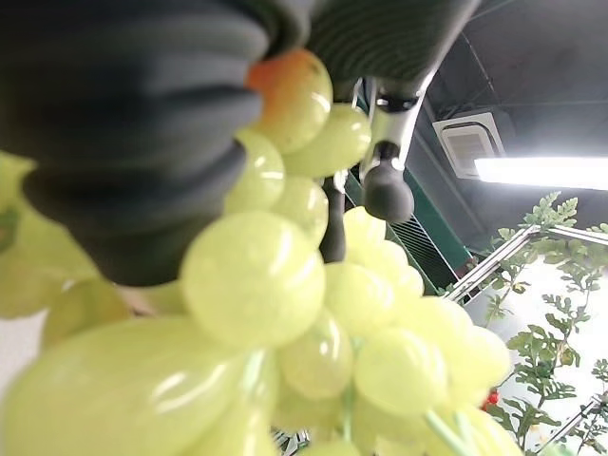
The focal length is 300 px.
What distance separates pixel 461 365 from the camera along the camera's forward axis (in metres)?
0.080

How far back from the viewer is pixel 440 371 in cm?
7.6

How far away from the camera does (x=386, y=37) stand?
0.241 feet

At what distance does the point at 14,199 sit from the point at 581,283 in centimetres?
95.3

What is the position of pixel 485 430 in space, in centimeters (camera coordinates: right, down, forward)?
(4.9, 4.8, 7.6)

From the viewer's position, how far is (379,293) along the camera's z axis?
0.092m

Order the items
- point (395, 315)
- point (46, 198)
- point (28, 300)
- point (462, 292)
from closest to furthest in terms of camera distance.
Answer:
point (46, 198) < point (28, 300) < point (395, 315) < point (462, 292)

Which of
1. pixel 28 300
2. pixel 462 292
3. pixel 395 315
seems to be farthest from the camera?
pixel 462 292

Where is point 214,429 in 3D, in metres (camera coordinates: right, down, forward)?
(-0.017, 0.040, 0.064)

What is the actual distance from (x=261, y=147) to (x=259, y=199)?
1.3 cm

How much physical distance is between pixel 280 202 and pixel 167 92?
5.2 cm

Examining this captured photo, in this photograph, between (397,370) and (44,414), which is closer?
(44,414)

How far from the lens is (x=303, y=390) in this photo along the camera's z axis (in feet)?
0.260

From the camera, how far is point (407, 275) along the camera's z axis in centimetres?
12.8

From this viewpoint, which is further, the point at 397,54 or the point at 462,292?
the point at 462,292

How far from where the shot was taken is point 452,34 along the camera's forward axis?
7.7 centimetres

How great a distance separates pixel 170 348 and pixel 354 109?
0.285 ft

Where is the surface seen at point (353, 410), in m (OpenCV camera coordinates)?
(0.016, 0.043, 0.077)

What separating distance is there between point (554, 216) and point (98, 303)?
3.481ft

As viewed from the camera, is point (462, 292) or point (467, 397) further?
point (462, 292)

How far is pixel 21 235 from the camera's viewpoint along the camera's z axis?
0.226 feet

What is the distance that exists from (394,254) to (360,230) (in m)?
0.019

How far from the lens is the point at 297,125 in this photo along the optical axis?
0.083 m
